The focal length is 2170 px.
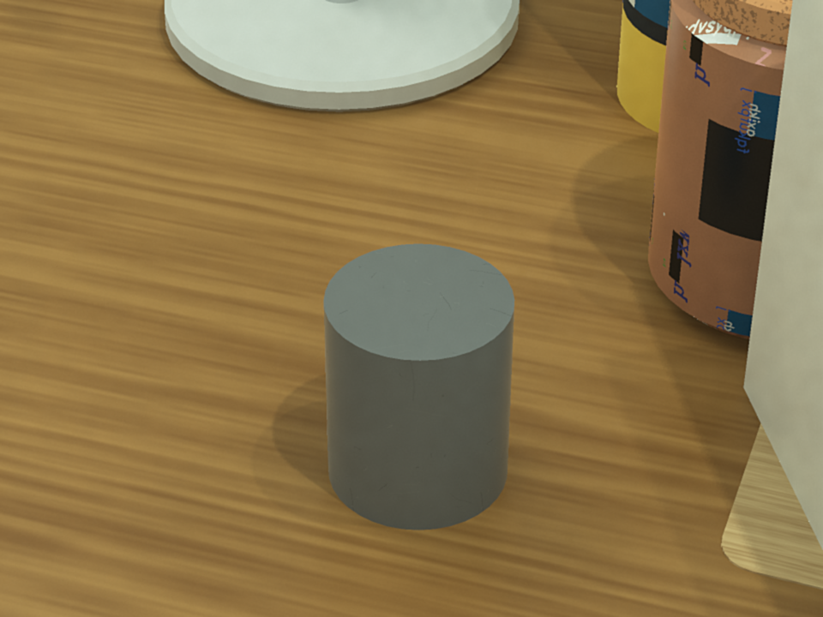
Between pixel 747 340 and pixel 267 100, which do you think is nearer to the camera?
pixel 747 340

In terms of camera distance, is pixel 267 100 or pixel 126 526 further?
pixel 267 100

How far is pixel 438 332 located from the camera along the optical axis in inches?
25.52

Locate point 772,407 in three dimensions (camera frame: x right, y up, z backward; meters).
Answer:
(0.117, -0.032, -0.705)

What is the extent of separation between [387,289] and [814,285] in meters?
0.129

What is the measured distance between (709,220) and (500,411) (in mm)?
112

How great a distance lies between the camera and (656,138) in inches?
33.70

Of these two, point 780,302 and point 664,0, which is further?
point 664,0

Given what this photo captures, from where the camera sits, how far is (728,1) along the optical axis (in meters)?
0.683

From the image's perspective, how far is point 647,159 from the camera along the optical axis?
844 mm

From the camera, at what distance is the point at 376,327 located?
2.132 ft

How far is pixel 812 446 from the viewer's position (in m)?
0.671

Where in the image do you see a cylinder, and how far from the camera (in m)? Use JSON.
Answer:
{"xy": [418, 385], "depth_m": 0.643}

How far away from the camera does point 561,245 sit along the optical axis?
2.622 ft

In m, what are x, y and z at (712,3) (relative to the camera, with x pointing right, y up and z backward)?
(0.096, 0.097, -0.689)

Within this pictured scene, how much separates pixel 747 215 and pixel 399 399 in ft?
0.480

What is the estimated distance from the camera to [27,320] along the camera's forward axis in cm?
76.3

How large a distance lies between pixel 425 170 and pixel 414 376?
21.0 cm
